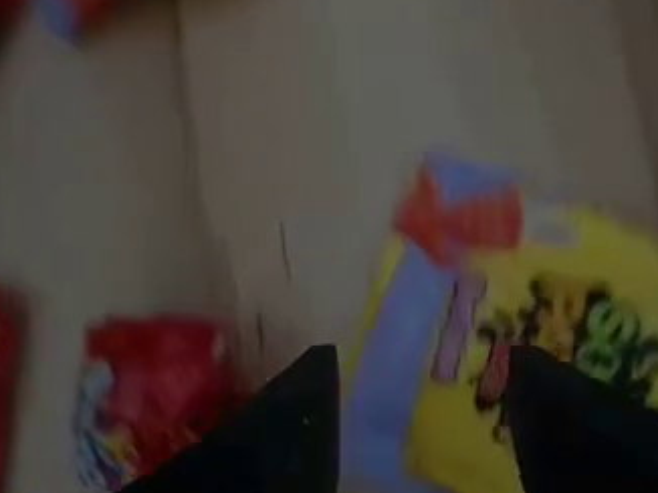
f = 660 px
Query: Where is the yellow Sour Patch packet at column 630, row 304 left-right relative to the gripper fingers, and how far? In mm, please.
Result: It comes to 46 millimetres right.
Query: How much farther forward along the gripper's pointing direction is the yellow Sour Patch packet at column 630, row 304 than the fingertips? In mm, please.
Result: Around 34 millimetres to go.
